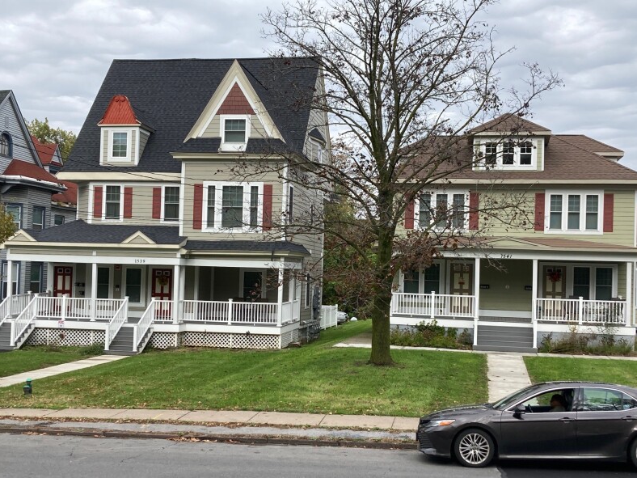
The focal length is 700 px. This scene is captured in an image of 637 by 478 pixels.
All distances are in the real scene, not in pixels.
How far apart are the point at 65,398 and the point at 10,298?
42.0 ft

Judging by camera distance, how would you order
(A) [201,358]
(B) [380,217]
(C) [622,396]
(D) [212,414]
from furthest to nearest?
(A) [201,358] → (B) [380,217] → (D) [212,414] → (C) [622,396]

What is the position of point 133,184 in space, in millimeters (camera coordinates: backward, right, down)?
(-31004, -8206, -2407)

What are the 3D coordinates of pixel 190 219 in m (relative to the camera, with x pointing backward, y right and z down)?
(-29.17, -5.36, -0.81)

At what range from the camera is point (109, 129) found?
102 feet

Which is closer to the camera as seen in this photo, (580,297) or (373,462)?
(373,462)

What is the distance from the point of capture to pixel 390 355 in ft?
70.7

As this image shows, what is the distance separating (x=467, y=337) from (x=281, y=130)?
11.4m

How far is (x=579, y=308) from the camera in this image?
2567 cm

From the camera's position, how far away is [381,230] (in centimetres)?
1967

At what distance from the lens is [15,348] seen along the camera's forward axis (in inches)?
1092

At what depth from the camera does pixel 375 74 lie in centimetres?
1953

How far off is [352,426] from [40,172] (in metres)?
32.1

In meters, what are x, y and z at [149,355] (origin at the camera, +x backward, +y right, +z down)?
(-25.89, -6.25, 4.32)

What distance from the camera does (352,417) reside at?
15.2 meters

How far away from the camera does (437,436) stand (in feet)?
38.1

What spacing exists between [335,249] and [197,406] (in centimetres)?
691

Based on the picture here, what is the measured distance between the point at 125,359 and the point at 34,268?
19.4 metres

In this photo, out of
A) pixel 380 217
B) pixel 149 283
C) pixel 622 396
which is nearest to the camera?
pixel 622 396

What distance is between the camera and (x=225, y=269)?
31097mm

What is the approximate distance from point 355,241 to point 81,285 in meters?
16.7

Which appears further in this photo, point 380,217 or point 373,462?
point 380,217

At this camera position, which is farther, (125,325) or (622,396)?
(125,325)
